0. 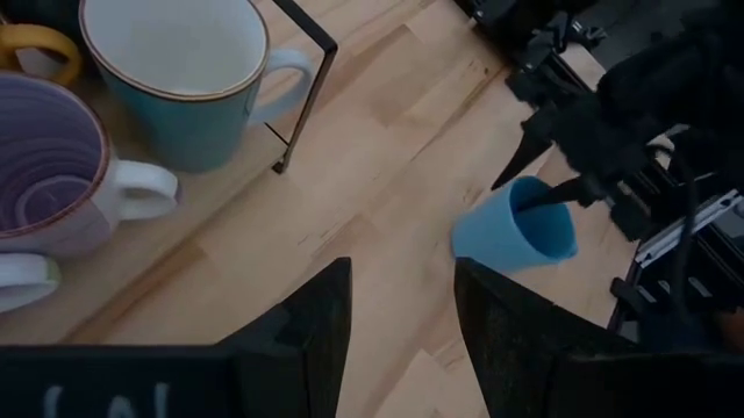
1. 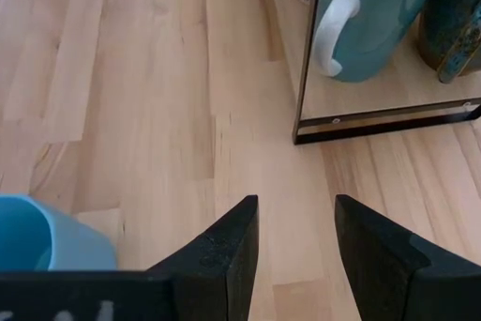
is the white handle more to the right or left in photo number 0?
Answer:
left
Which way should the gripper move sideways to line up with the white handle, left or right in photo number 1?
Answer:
right
